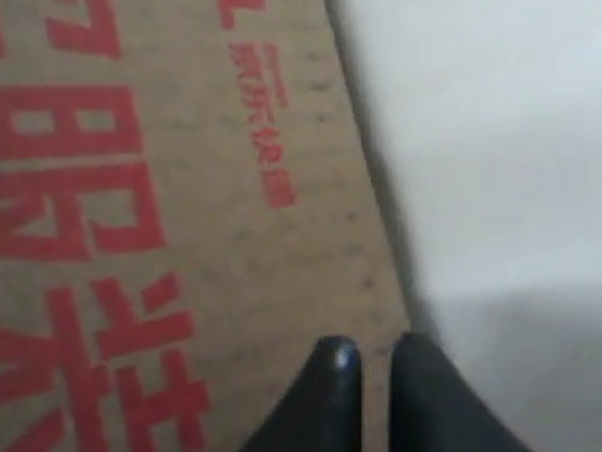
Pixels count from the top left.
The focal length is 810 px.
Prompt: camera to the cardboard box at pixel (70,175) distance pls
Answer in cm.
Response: about 10.9 centimeters

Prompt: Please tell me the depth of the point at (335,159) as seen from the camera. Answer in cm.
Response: about 14.7 centimeters

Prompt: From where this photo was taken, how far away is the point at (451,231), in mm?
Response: about 151 millimeters

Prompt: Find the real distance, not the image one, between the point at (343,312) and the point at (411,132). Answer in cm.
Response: about 3.9 centimeters

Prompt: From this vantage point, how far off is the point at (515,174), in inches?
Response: about 5.5 inches

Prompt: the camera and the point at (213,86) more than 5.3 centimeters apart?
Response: yep

